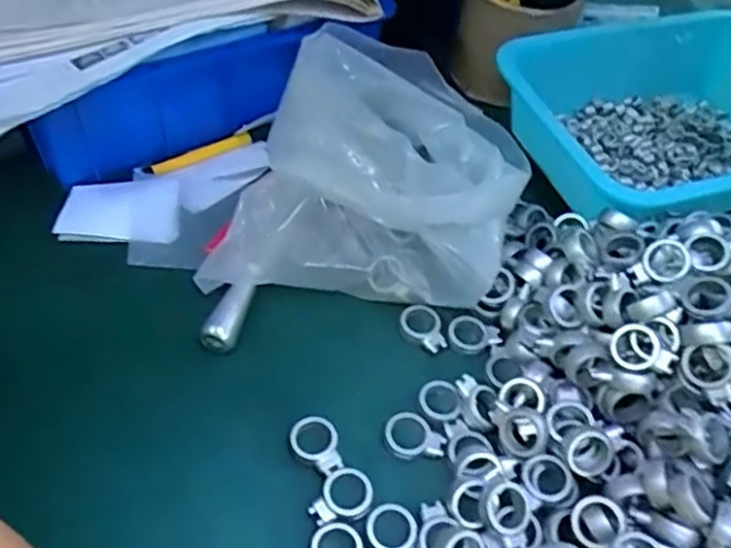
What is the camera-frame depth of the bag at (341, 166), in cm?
42.0
